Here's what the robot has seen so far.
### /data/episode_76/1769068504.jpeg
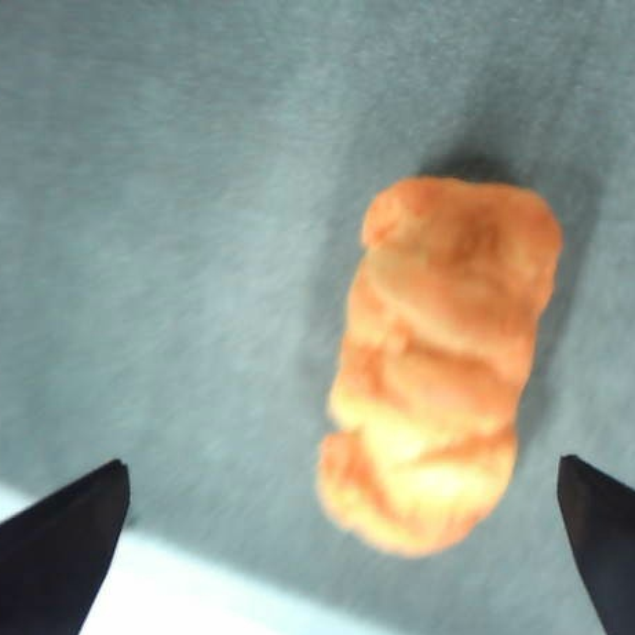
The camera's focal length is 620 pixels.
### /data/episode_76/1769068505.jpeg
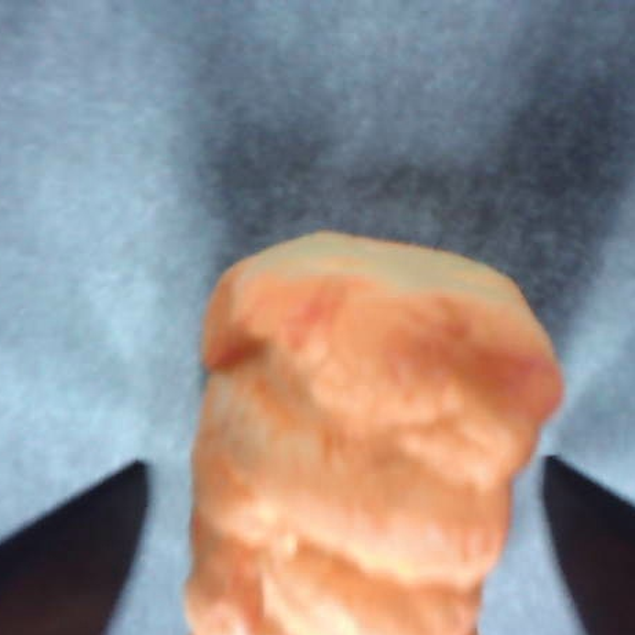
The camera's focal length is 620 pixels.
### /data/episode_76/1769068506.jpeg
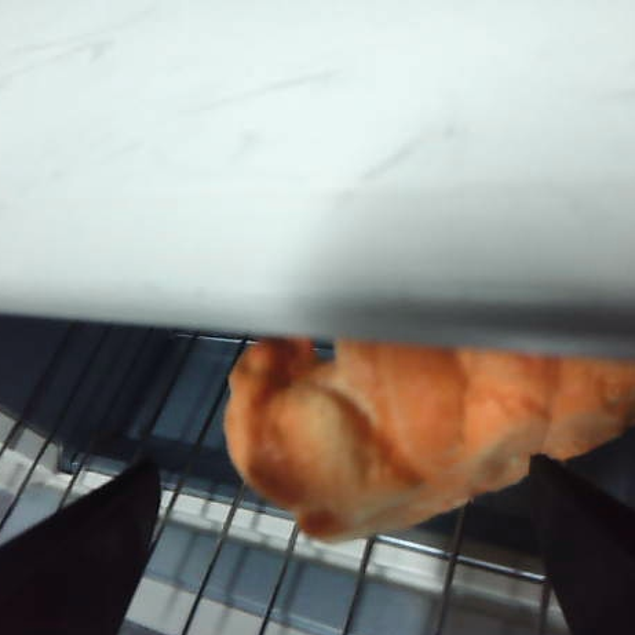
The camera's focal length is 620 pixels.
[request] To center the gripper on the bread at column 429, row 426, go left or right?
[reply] Right, judging by the image.
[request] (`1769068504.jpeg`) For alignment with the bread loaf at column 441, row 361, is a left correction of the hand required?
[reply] Nope.
